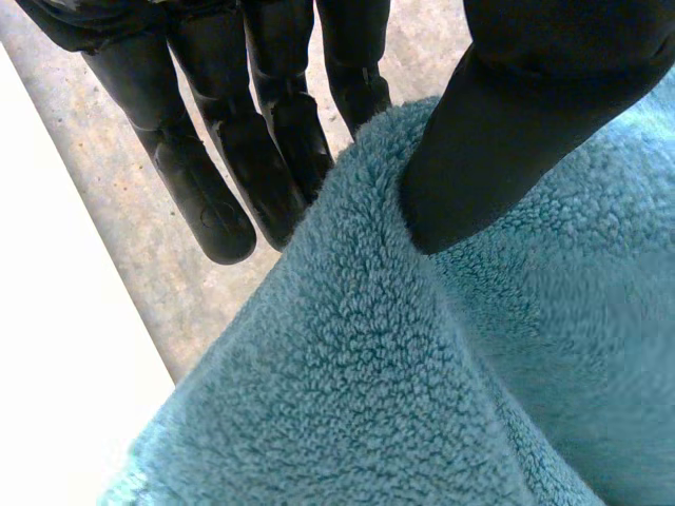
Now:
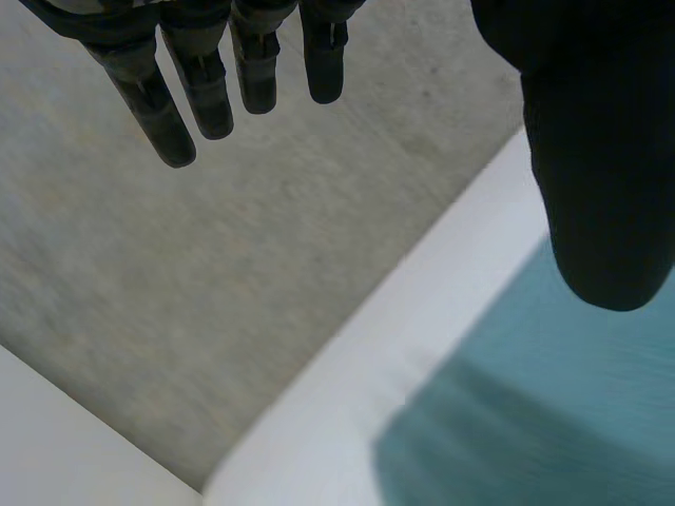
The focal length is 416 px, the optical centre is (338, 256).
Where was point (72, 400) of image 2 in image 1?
[171, 378]
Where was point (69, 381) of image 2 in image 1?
[174, 362]
